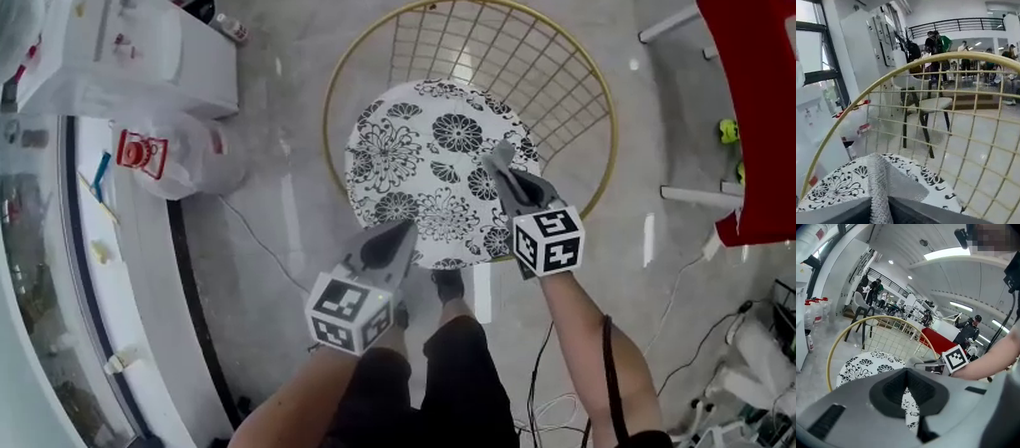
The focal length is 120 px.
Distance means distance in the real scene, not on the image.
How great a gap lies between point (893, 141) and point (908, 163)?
3.988ft

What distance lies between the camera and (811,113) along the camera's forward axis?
70.1cm

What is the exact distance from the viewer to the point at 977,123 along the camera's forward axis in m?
1.621

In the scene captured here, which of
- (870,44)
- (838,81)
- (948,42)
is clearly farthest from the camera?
(948,42)

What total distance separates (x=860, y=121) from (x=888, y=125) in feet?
1.982

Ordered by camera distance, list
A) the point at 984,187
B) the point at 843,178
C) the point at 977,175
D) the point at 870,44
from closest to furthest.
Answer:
1. the point at 843,178
2. the point at 984,187
3. the point at 977,175
4. the point at 870,44

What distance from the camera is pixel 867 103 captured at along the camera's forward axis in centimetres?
168.5

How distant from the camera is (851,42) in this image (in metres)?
1.636

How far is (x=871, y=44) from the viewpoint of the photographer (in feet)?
5.283

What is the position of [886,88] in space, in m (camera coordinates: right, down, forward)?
(-0.328, -0.368, 1.869)

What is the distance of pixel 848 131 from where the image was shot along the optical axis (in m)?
1.213

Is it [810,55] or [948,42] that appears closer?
[810,55]

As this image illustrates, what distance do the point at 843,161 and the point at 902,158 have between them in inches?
36.73

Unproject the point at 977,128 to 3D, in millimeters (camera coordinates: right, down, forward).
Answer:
(920, 183, 1494)

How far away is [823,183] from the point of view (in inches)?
9.57

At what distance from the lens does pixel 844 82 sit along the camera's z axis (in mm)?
1864

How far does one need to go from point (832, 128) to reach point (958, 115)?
1982 mm

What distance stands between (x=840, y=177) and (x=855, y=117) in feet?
3.947

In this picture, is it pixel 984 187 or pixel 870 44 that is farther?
pixel 870 44

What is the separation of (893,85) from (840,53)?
4.417 ft

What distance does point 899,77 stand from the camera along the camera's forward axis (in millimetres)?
1222

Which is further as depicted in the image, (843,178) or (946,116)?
(946,116)

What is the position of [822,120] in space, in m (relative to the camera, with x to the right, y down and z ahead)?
(-0.676, 0.043, 0.785)
